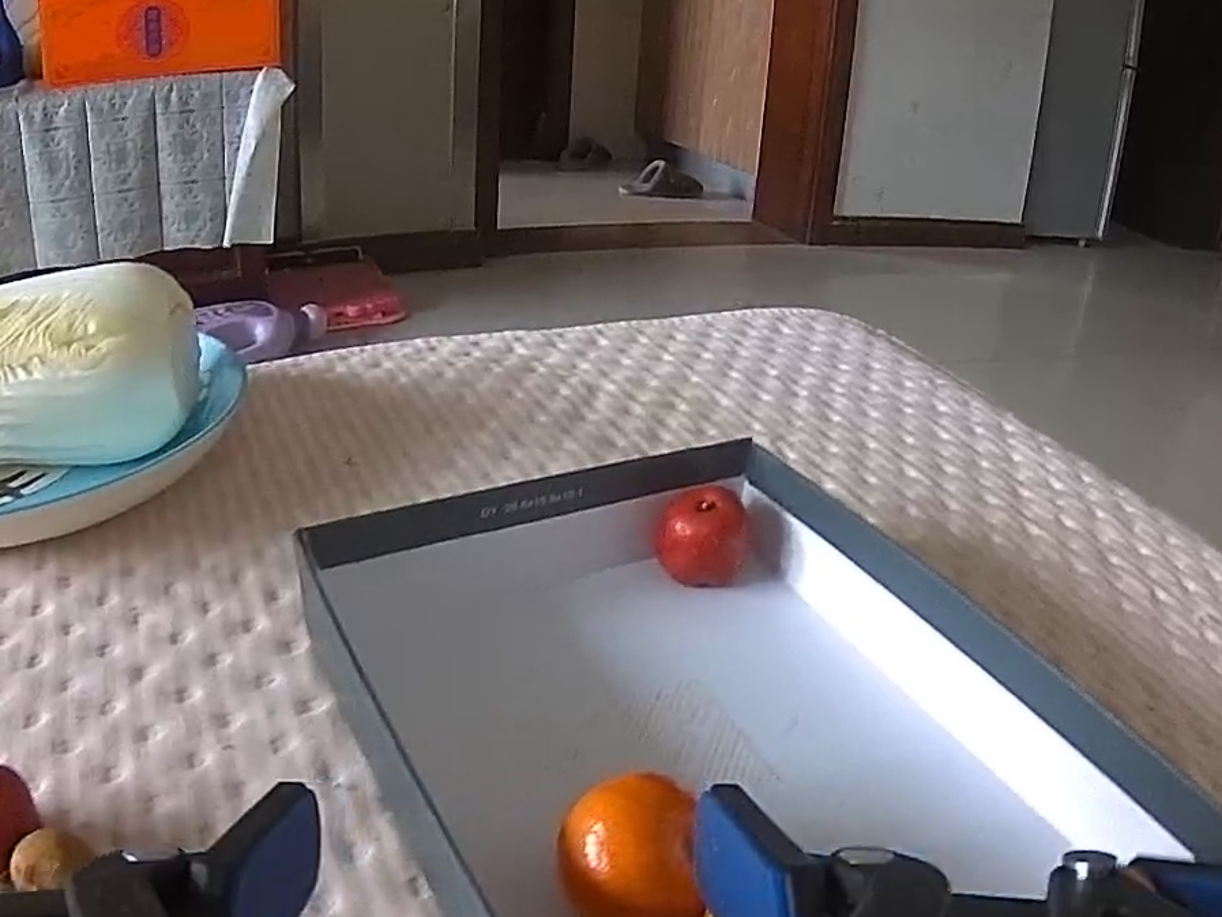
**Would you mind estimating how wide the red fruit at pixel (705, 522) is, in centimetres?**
3.2 cm

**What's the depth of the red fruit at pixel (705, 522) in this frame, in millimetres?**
342 mm

